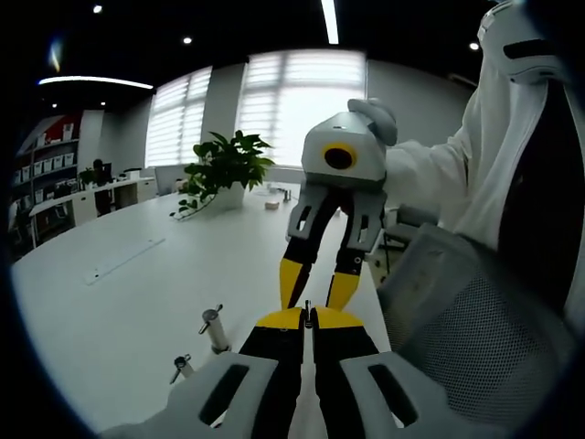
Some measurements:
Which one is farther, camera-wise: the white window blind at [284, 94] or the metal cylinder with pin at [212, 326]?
white window blind
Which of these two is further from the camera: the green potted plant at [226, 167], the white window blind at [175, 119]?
white window blind
